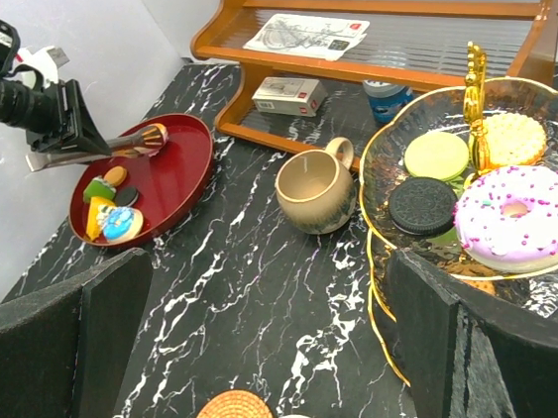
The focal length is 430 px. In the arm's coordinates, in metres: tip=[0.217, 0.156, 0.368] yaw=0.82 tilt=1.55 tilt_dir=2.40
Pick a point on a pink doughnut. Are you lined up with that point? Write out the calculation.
Pink doughnut: at (517, 218)
Going straight down, the gripper lands: below the picture
Gap right in the picture ≈ 0.103 m
Gap up in the picture ≈ 0.060 m
Picture right, in the arm's axes = (cos(yaw), sin(yaw)) = (cos(0.82), sin(0.82)) = (0.682, 0.731)
Picture up, in the arm's axes = (-sin(yaw), cos(yaw)) = (-0.731, 0.682)
Move = gap right × picture right + gap up × picture up = 0.103 × (0.682, 0.731) + 0.060 × (-0.731, 0.682) = (0.026, 0.116) m
Goal = tip + move = (0.217, 0.156) + (0.026, 0.116) = (0.243, 0.272) m
Distance to move = √(0.026² + 0.116²) = 0.119 m
Lined up (within 0.02 m)? 0.119 ≥ 0.02, so no
